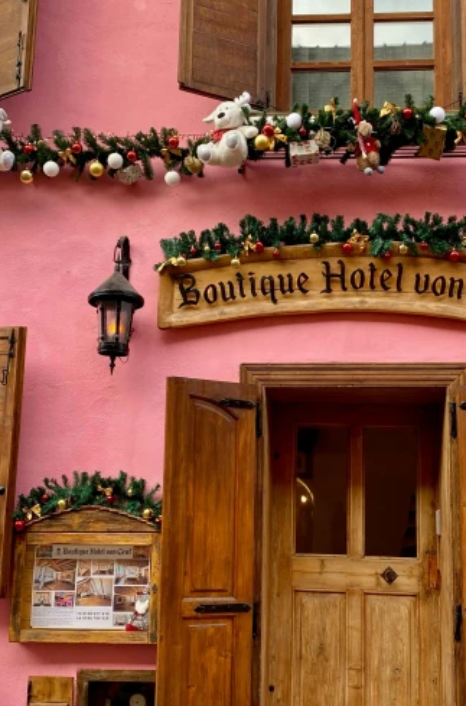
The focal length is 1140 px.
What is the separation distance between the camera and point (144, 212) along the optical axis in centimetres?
670

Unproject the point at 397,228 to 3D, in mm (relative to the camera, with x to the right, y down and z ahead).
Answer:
(935, -706, 6439)

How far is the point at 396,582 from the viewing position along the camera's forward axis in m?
6.57

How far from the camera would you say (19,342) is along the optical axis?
6393 millimetres

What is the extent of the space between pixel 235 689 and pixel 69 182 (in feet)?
10.0

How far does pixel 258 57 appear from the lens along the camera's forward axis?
6681 millimetres

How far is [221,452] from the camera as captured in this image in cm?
604

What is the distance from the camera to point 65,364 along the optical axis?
6.57m

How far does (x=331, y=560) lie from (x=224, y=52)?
9.93 ft

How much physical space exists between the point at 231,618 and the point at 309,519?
3.24ft

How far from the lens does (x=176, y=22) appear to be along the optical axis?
6.91 meters

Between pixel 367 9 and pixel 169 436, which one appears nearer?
pixel 169 436

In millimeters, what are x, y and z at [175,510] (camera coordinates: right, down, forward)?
(-295, 804, 5819)

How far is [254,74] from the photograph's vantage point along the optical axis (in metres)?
6.66

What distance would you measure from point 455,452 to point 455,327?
0.75m

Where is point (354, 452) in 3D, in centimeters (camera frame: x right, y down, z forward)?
(72, 59, 671)

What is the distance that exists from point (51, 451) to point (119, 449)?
0.39m

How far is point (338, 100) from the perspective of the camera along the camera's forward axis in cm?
683

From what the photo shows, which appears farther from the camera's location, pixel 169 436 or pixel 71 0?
pixel 71 0

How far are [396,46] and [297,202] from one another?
1252mm
